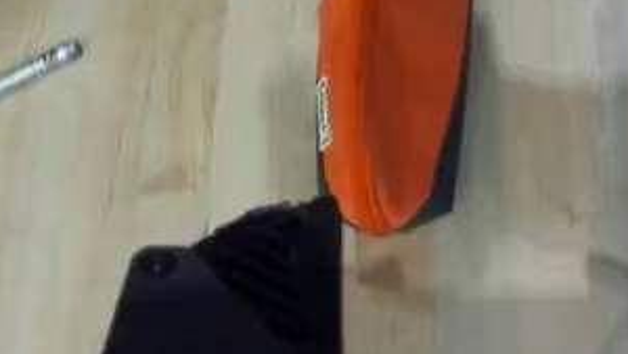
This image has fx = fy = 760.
the bag near (x=392, y=28) distance from lens:
0.38 metres
point (x=237, y=151) depth estimate:
0.47 metres
distance from camera to point (x=42, y=126):
0.50 metres
